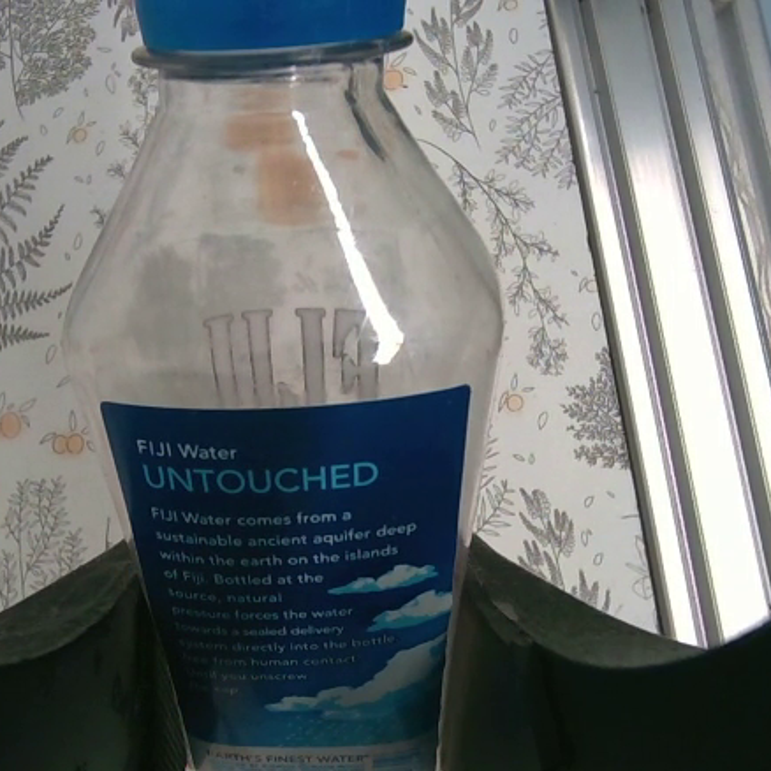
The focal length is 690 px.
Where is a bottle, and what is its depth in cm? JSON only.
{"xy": [286, 324], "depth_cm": 7.2}
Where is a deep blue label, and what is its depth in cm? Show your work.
Location: (294, 528)
Endpoints: (145, 579), (453, 565)
Apparent size = √((453 - 145)² + (579 - 565)²) = 308 px
Physical size ≈ 3.9 cm
Distance from the camera = focal length · physical size / apparent size = 690 · 3.9 / 308 = 8.7 cm
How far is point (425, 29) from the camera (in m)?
0.339
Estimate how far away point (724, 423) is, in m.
0.296
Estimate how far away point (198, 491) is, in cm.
7.8
